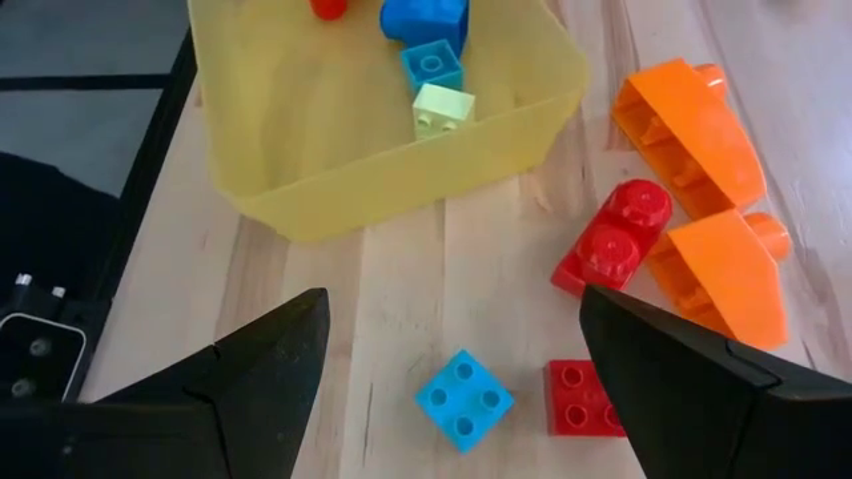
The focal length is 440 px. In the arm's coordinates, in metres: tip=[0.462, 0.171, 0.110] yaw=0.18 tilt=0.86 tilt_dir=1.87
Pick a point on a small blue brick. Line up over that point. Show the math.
Small blue brick: at (466, 401)
Where the gripper would land: (475, 378)
Offset right in the image ≈ -0.005 m
Offset up in the image ≈ -0.009 m
Image right, in the arm's axes = (cos(yaw), sin(yaw)) = (cos(0.18), sin(0.18)) = (0.984, 0.179)
Image up, in the arm's axes = (-sin(yaw), cos(yaw)) = (-0.179, 0.984)
Move = offset right × image right + offset up × image up = -0.005 × (0.984, 0.179) + (-0.009) × (-0.179, 0.984) = (-0.003, -0.010) m
Goal = tip + move = (0.462, 0.171) + (-0.003, -0.010) = (0.459, 0.161) m
Distance to move = √((-0.003)² + (-0.010)²) = 0.010 m
Lined up before moving (within 0.02 m)? 0.010 < 0.02, so yes
